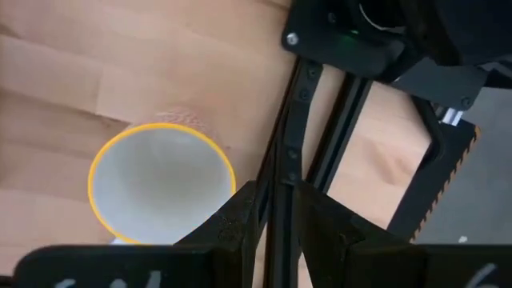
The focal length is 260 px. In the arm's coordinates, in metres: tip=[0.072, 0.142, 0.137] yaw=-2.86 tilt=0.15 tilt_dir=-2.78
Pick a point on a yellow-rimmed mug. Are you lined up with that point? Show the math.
Yellow-rimmed mug: pixel (152, 153)
Going straight down, the gripper lands at: (240, 109)
Gap right in the image ≈ -0.064 m
Gap up in the image ≈ -0.002 m
Image right, in the arm's axes = (cos(yaw), sin(yaw)) = (cos(-2.86), sin(-2.86)) = (-0.961, -0.278)
Image up, in the arm's axes = (-sin(yaw), cos(yaw)) = (0.278, -0.961)
Move = gap right × image right + gap up × image up = -0.064 × (-0.961, -0.278) + (-0.002) × (0.278, -0.961) = (0.061, 0.020) m
Goal = tip + move = (0.072, 0.142) + (0.061, 0.020) = (0.133, 0.162) m
Length of the move = √(0.061² + 0.020²) = 0.064 m
Lined up (within 0.02 m)? 0.064 ≥ 0.02, so no
